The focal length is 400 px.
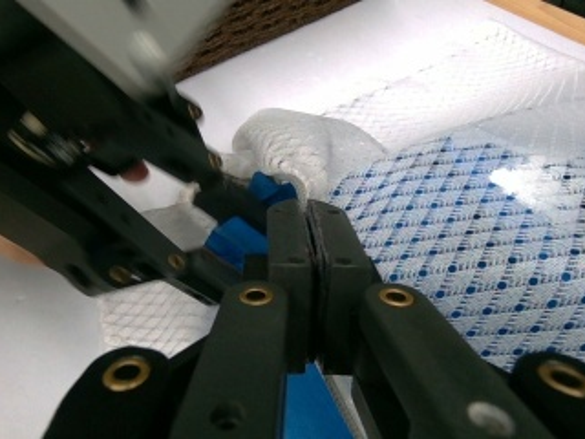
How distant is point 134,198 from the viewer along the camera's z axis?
0.790ft

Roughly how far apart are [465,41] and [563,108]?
0.297ft

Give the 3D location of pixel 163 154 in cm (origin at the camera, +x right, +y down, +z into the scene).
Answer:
(-5.2, -2.6, 15.6)

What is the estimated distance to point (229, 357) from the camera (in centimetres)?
5.8

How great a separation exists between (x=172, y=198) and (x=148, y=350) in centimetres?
19.0

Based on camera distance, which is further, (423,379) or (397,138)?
(397,138)

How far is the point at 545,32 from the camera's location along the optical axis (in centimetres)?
32.5

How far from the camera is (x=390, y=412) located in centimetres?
6.8

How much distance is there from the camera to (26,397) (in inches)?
7.00

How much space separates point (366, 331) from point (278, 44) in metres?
0.298

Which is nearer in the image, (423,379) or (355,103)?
(423,379)

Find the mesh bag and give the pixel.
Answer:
(501, 211)

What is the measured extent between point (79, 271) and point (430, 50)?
0.293m

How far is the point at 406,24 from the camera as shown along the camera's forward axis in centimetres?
33.2

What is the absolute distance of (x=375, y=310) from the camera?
0.070m

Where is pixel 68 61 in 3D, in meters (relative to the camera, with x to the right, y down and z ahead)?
(-0.052, -0.037, 0.088)

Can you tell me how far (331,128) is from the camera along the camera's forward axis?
242mm

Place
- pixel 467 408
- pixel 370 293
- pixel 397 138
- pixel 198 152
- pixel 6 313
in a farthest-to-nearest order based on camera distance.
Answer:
pixel 397 138 > pixel 6 313 > pixel 198 152 > pixel 370 293 > pixel 467 408
